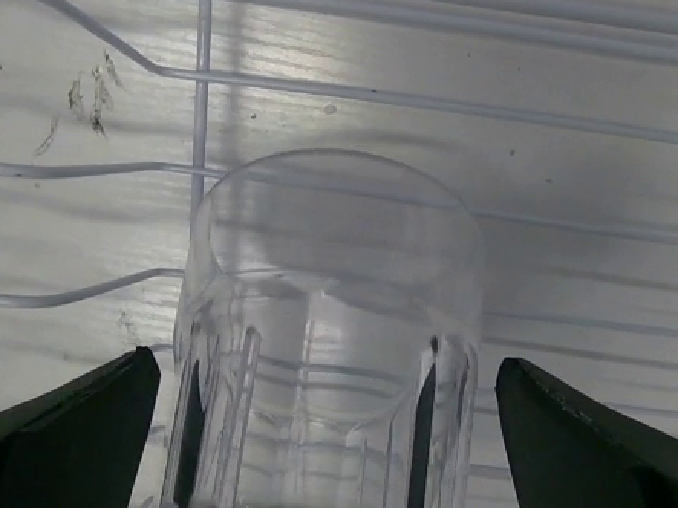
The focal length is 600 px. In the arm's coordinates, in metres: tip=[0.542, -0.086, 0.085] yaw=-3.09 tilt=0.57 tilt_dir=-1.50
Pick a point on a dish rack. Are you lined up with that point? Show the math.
Dish rack: pixel (622, 92)
Where the gripper would land: (337, 286)
Error right in the image: about 0.090 m
Error up in the image: about 0.067 m
Image right, in the arm's axes = (cos(yaw), sin(yaw)) = (cos(-3.09), sin(-3.09)) = (-0.999, -0.052)
Image up, in the arm's axes = (-sin(yaw), cos(yaw)) = (0.052, -0.999)
Move = error right * image right + error up * image up = 0.090 * (-0.999, -0.052) + 0.067 * (0.052, -0.999) = (-0.086, -0.072) m
Target = tip + move = (0.542, -0.086) + (-0.086, -0.072) = (0.456, -0.158) m
Distance to move = sqrt((-0.086)^2 + (-0.072)^2) = 0.112 m
Lined up (within 0.02 m)? 0.112 >= 0.02, so no
